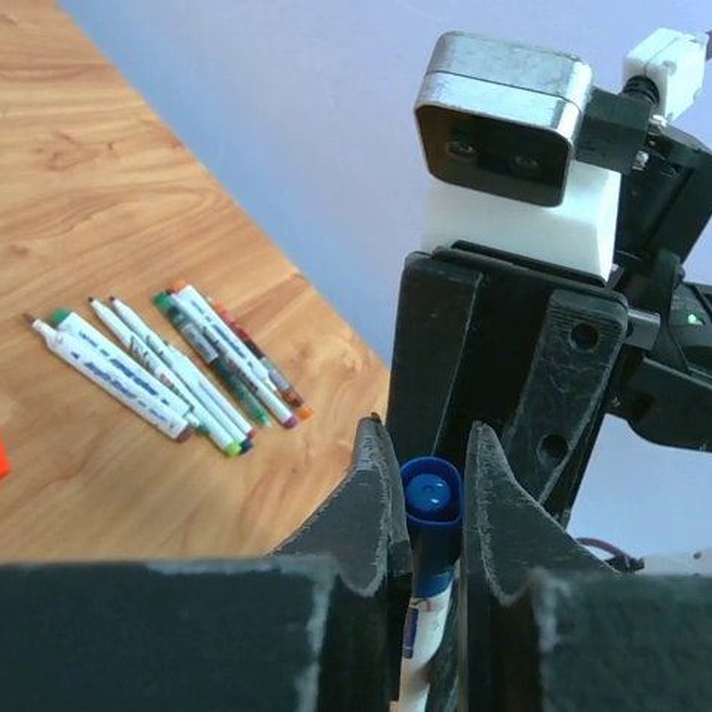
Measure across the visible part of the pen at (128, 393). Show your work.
Physical size ≈ 11.2 cm
Edges: (26, 314), (187, 438)
Apparent size = √((187 - 26)² + (438 - 314)²) = 203 px
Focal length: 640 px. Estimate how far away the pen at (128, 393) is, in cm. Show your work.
Distance = focal length · physical size / apparent size = 640 · 11.2 / 203 = 35.3 cm
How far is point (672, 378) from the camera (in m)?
0.267
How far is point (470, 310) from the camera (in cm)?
18.2
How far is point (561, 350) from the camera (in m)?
0.178
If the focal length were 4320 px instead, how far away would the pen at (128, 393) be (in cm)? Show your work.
Distance = focal length · physical size / apparent size = 4320 · 11.2 / 203 = 238.3 cm
